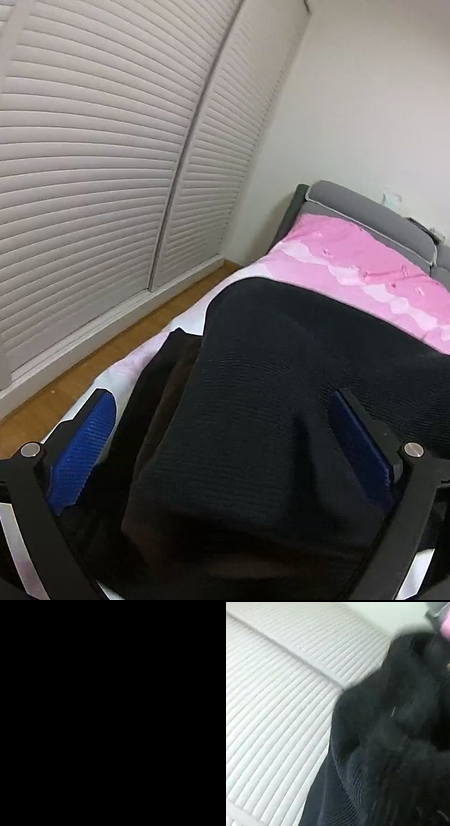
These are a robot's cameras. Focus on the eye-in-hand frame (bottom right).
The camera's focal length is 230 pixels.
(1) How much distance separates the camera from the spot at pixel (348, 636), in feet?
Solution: 5.7 ft
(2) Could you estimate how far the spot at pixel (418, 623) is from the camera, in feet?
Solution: 5.7 ft
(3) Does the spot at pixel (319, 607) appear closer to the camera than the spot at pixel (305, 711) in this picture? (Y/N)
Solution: N
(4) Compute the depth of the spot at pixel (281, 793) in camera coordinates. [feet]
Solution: 2.9 ft
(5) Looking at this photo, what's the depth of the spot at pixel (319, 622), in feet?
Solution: 5.6 ft
